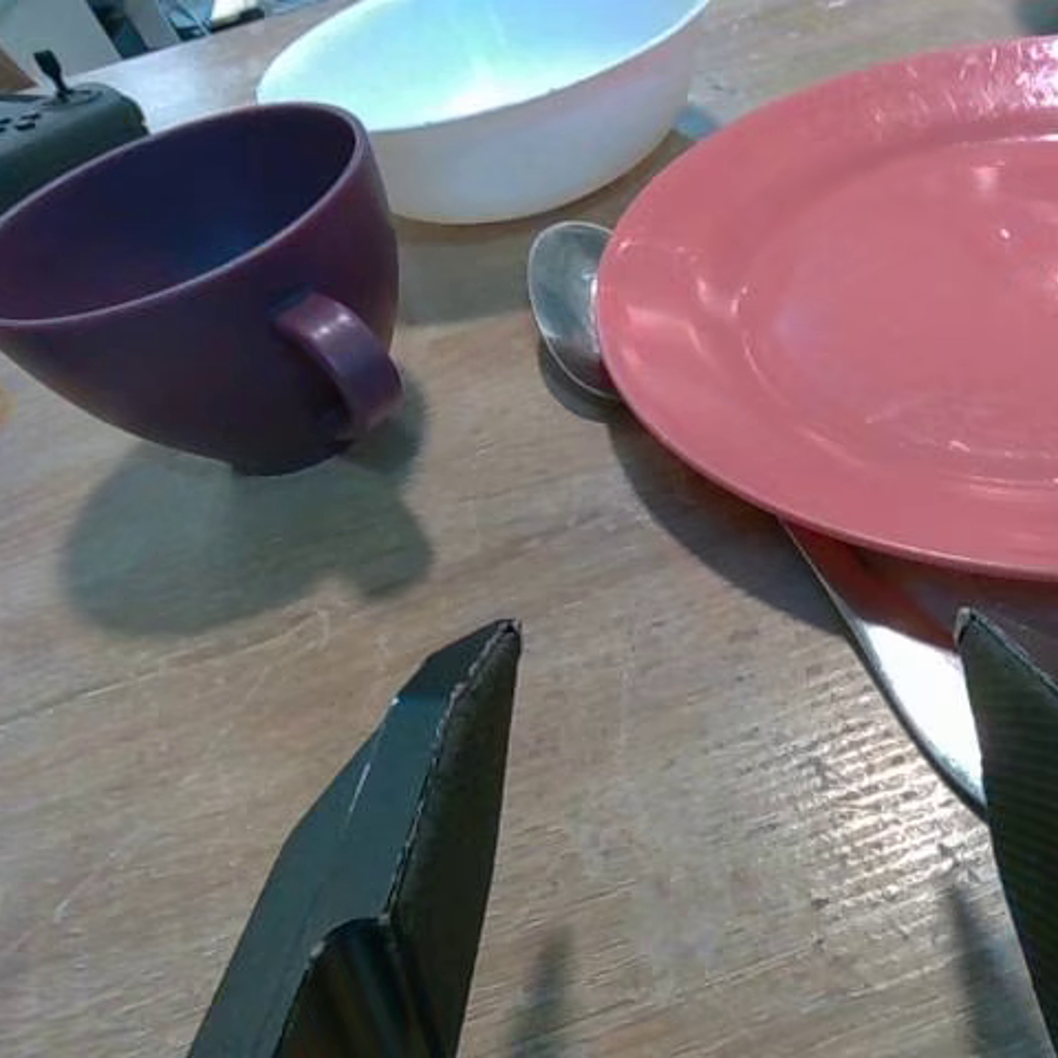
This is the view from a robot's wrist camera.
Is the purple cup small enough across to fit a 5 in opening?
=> yes
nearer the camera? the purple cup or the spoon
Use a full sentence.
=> Of the purple cup and the spoon, the shallower in depth is the purple cup.
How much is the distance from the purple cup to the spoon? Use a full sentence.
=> The distance of the purple cup from the spoon is about 3.7 in.
